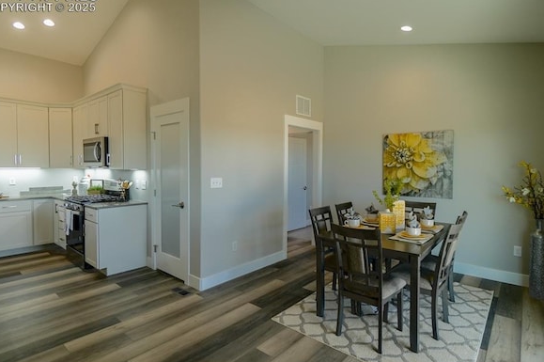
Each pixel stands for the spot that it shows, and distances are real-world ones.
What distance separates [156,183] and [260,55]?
2.25 m

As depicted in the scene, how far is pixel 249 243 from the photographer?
4.18 m

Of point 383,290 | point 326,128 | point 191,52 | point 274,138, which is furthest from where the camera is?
point 326,128

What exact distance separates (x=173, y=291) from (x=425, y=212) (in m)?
2.95

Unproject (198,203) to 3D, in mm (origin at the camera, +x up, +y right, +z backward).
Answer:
(-261, -845, -3581)

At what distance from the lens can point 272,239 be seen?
14.9 ft

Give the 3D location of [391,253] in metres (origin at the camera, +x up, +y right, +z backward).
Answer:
(-0.60, 0.98, -2.50)

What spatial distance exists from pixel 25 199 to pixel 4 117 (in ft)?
4.53

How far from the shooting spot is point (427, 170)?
4.25 metres

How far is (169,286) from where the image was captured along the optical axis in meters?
3.74

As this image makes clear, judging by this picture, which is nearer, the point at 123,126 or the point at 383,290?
the point at 383,290

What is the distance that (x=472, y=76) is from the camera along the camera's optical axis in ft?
12.8

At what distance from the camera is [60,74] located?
233 inches

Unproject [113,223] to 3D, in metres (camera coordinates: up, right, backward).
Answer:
(-0.55, -2.07, -4.08)

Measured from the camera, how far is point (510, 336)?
2606 millimetres

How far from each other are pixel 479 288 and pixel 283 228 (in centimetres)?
262

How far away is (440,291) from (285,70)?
3.49 m

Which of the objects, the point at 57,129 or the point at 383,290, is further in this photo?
the point at 57,129

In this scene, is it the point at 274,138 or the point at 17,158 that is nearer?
the point at 274,138

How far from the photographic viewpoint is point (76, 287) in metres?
3.72

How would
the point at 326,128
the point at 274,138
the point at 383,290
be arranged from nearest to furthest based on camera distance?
1. the point at 383,290
2. the point at 274,138
3. the point at 326,128

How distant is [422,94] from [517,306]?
2.81 metres

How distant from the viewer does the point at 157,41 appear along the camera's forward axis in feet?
13.5
